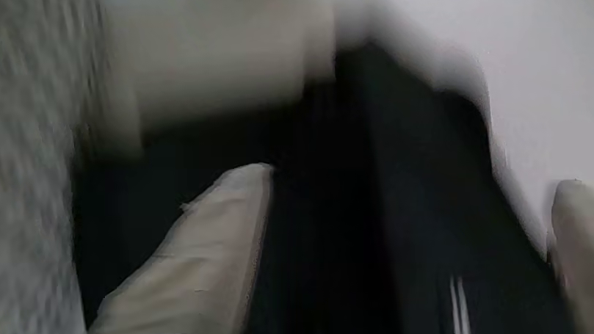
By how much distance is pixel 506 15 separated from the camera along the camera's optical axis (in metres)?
0.566

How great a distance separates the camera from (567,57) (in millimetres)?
531

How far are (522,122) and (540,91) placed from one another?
2.18 inches

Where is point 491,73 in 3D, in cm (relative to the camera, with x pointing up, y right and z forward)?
(10.3, 21.2, 50.9)

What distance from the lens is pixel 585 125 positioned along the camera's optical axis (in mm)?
474

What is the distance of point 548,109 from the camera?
484mm

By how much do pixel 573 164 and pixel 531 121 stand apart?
6.1 cm

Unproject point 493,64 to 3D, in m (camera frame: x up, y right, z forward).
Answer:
(0.114, 0.216, 0.517)

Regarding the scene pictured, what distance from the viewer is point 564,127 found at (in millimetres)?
471

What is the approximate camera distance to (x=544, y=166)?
1.450 ft

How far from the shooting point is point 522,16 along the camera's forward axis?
56.6cm

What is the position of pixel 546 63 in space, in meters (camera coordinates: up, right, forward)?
(0.119, 0.284, 0.524)

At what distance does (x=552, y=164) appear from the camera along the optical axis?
445 millimetres

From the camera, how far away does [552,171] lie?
43.9cm
